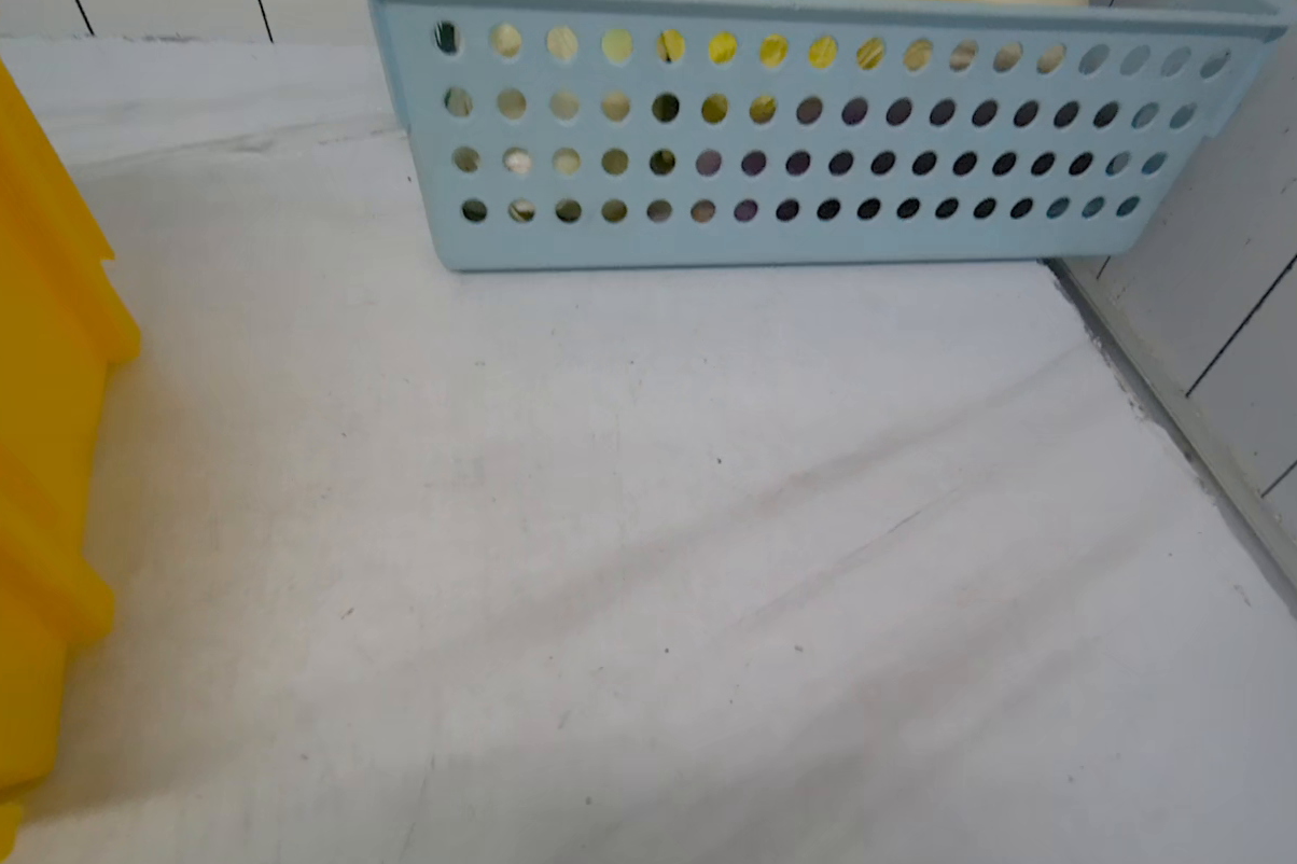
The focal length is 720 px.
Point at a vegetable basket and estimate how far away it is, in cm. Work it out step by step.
Pixel: (636, 126)
Edges: (389, 80), (1252, 80)
Apparent size = 1252 - 389 = 863 px
Physical size ≈ 27.4 cm
Depth = focal length * physical size / apparent size = 720 * 27.4 / 863 = 22.9 cm
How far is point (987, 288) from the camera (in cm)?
27.1
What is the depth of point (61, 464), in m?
0.173
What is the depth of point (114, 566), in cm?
17.4
